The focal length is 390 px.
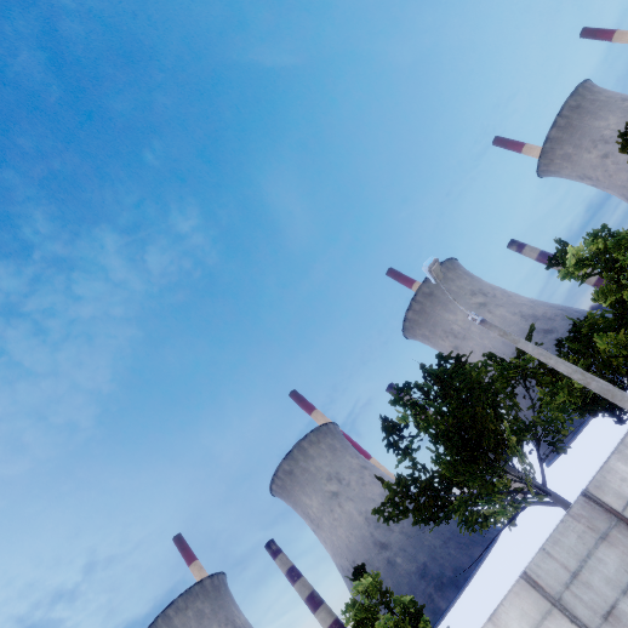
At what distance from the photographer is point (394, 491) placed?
1598 cm

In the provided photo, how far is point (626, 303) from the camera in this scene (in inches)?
579

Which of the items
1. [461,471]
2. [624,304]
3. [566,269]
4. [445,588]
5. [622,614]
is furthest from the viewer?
[445,588]

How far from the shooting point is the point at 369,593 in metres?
16.2

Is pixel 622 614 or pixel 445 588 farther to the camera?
pixel 445 588

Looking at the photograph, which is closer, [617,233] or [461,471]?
[461,471]

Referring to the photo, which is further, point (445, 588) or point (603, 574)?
point (445, 588)

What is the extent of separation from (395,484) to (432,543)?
231 feet

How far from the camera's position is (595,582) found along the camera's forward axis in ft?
32.2

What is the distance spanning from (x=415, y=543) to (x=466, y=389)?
73.1 meters

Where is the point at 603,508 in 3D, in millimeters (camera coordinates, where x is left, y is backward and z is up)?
(-8014, -10377, -5415)

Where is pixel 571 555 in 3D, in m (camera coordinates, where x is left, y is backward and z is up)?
(-7.08, -10.21, -6.66)

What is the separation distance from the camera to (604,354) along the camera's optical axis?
628 inches

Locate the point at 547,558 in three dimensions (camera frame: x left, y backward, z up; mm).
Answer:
(-6527, -10385, -6839)

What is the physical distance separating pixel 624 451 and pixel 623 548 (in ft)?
8.27

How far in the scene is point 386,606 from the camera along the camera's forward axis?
16.1 m

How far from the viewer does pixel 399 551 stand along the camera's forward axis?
73097 millimetres

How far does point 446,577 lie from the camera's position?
218ft

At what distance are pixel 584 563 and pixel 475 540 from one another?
76090 millimetres

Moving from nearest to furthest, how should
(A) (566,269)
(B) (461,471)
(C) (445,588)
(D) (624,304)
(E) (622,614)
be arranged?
(E) (622,614) → (B) (461,471) → (D) (624,304) → (A) (566,269) → (C) (445,588)

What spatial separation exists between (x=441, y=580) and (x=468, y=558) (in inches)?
253

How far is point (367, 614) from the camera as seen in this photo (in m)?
15.4

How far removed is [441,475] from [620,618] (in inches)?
288
